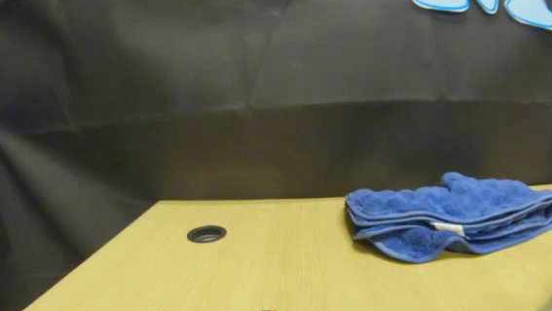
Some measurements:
Operator: Point column 365, row 299 and point column 479, row 13: which is further from the camera?
Robot: point column 479, row 13
Operator: Depth estimate for point column 371, row 115, please. Answer in centimetres. Number only.
Robot: 50.5
Operator: From the camera, how far is point column 165, row 200 (centimetres)? Number only.
Robot: 58.1
Operator: Relative to the camera, is point column 195, row 237 farther off than point column 199, row 79? Return a boolean.
Robot: False
Operator: what is distance between point column 195, row 237 and point column 199, row 79
Answer in centimetres. Number only.
Robot: 28.8
Operator: what is distance of point column 359, row 288 to the camera
Answer in centimetres. Number only.
Robot: 28.8
